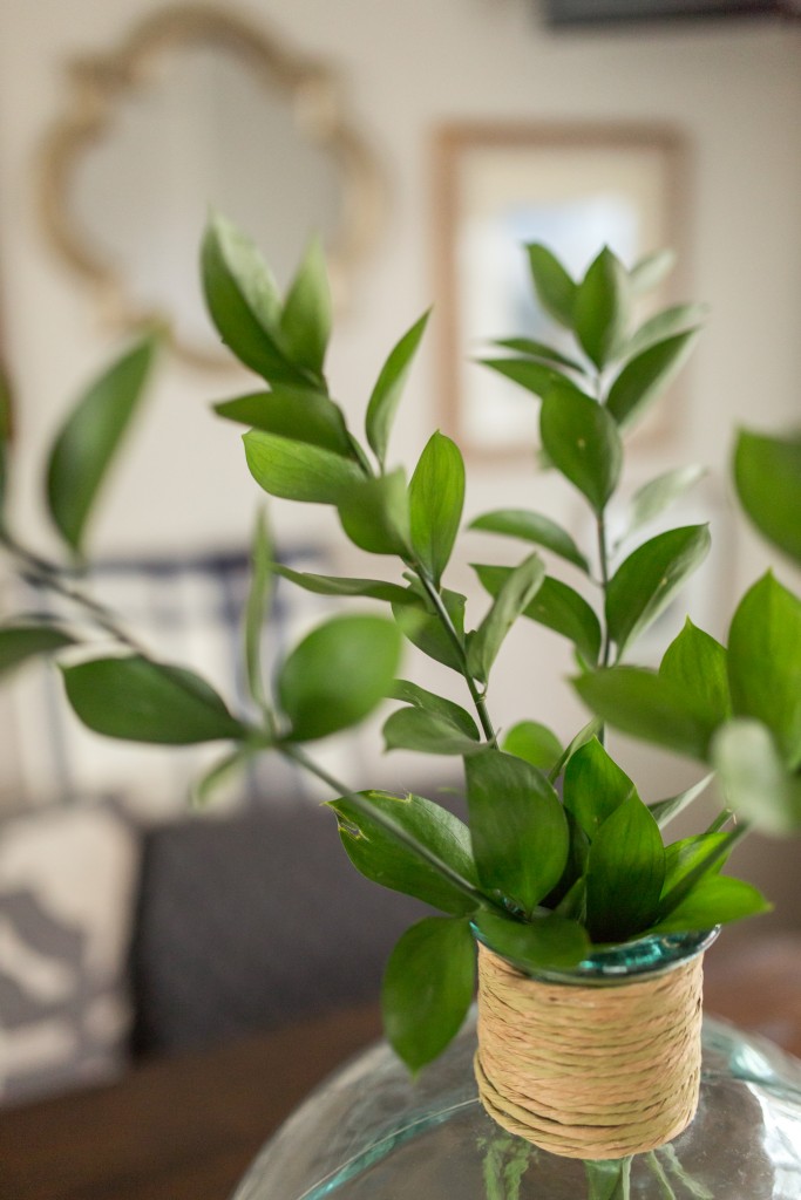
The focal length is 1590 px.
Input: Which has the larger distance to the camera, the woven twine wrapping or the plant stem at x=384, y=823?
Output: The woven twine wrapping
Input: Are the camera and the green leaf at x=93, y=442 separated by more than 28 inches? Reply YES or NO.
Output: NO
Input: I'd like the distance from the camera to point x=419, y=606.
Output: About 25.9 inches
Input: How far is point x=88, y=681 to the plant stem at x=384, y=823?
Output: About 4.5 inches
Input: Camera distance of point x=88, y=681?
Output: About 20.7 inches
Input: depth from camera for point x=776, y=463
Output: About 20.2 inches
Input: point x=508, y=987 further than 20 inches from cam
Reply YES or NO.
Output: YES
